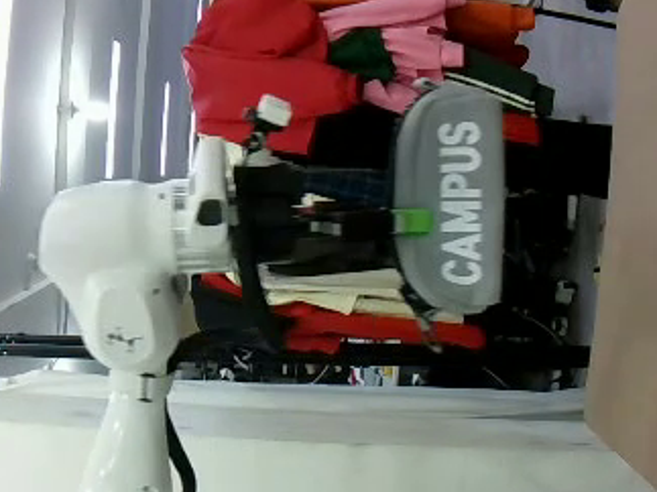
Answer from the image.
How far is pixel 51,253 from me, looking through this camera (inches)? Roughly 24.2 in
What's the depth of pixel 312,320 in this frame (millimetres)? Roughly 1908 mm
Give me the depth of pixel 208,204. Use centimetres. Roughly 59.7 cm
